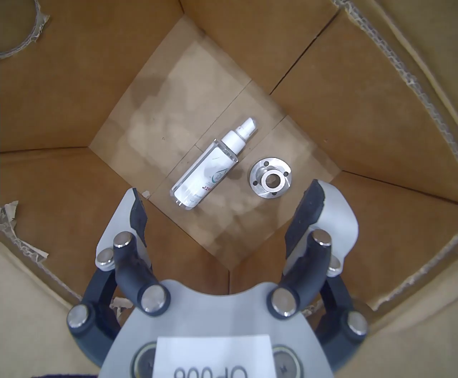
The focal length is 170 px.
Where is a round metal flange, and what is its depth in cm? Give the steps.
Location: (271, 177)
Endpoints: (256, 194), (284, 161)
Apparent size = √((284 - 256)² + (194 - 161)²) = 43 px
Real size ≈ 5.8 cm
Distance = focal length × real size / apparent size = 170 × 5.8 / 43 = 22.9 cm
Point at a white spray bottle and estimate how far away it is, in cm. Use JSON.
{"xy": [211, 168], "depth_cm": 20.6}
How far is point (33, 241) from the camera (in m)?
0.118
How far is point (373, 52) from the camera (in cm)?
7.3
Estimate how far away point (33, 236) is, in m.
0.120
